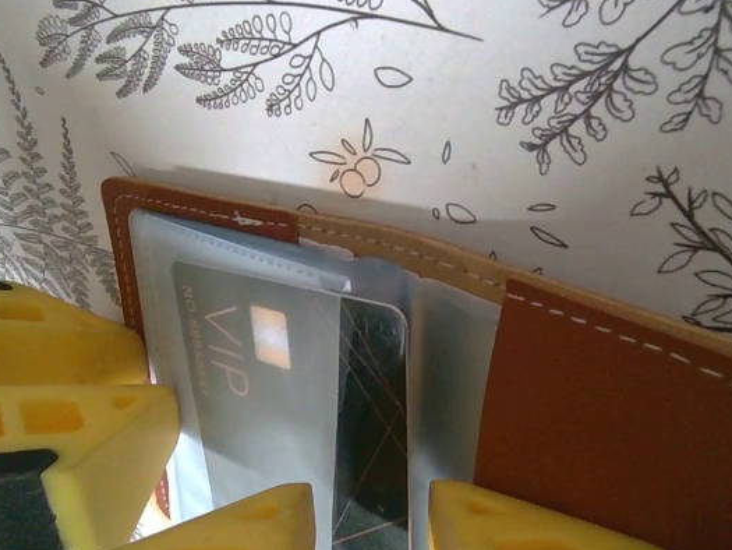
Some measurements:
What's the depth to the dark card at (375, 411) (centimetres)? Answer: Looks like 8.9 cm.
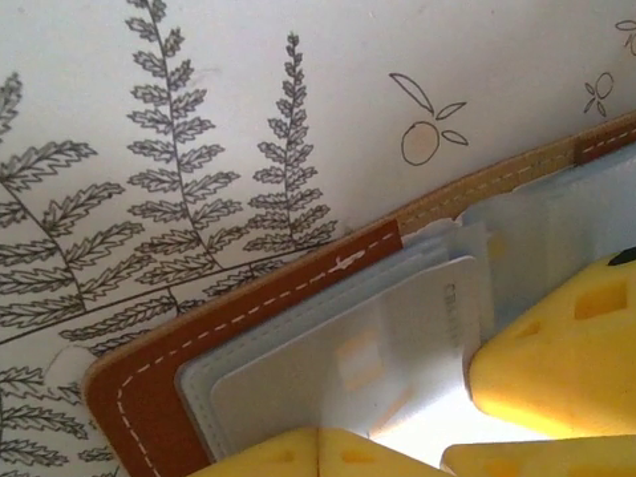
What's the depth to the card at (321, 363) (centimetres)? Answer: Looks like 8.8 cm.
